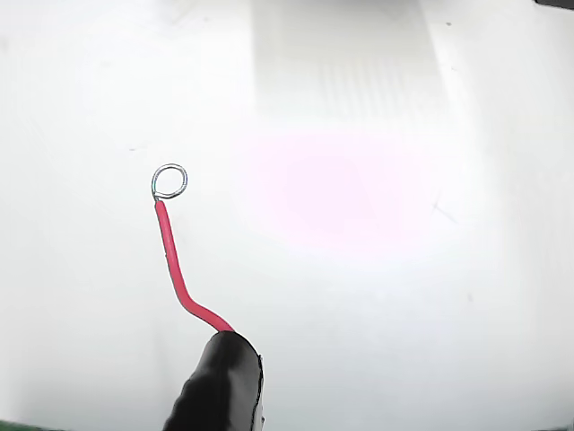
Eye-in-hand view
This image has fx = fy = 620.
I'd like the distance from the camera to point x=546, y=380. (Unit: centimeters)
22.7 centimeters.
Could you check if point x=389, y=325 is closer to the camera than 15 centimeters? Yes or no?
No.
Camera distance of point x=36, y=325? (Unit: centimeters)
23.2 centimeters.
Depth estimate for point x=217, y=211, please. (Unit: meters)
0.256 meters.
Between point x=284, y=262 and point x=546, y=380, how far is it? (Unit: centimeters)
12.0 centimeters.
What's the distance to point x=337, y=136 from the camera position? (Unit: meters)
0.272 meters.
